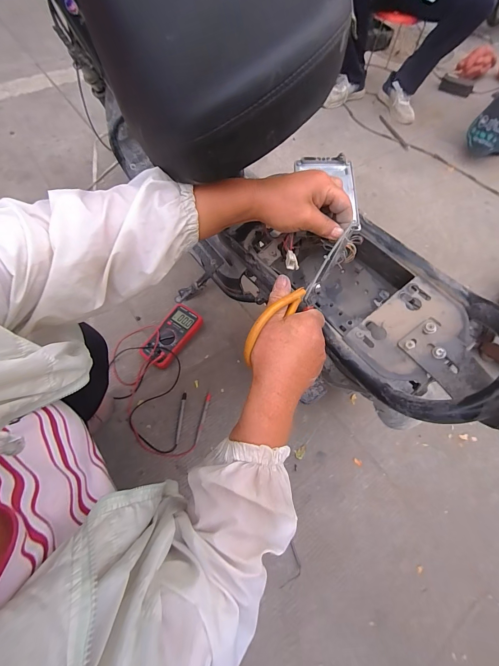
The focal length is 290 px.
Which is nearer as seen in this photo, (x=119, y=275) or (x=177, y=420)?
(x=119, y=275)

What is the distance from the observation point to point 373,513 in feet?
2.307

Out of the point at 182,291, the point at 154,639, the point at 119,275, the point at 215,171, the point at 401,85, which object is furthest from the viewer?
the point at 401,85

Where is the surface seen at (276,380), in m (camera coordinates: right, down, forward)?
(0.027, 0.047, 0.295)

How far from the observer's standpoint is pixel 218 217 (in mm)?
332

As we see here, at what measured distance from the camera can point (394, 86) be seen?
1.511 m

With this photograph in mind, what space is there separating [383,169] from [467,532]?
1.361 m

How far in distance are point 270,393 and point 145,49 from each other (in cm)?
32.7

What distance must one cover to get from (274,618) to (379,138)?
187.7 cm

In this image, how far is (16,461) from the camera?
235 mm

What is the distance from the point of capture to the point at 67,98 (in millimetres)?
1520

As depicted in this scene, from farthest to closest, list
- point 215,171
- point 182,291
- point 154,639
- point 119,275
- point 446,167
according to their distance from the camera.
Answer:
point 446,167 → point 182,291 → point 119,275 → point 215,171 → point 154,639

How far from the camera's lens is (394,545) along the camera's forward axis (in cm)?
67.5

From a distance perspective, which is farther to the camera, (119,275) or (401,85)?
(401,85)

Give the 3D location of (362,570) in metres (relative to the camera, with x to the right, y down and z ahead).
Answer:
(0.252, 0.526, 0.654)

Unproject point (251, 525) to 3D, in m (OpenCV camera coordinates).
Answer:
(0.002, 0.177, 0.271)

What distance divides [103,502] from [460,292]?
44.7cm

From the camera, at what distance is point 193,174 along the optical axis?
0.943 ft

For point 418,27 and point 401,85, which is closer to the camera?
point 401,85

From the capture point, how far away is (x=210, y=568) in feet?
0.876

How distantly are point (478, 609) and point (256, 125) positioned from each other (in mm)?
986

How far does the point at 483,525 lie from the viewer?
68.8 centimetres

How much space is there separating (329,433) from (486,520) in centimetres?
39.6
